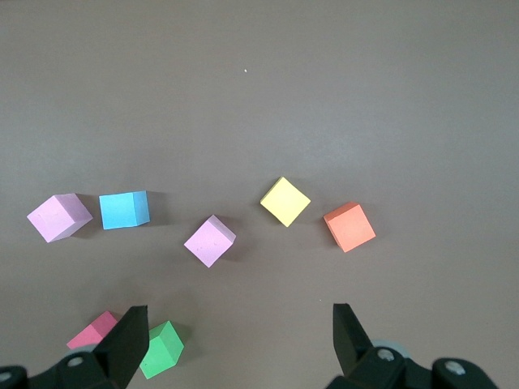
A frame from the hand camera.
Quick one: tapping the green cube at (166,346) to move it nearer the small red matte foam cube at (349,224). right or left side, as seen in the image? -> left
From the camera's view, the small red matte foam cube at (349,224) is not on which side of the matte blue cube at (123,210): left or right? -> left
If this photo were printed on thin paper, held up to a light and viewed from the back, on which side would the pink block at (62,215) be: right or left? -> right
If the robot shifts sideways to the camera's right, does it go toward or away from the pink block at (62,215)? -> away from
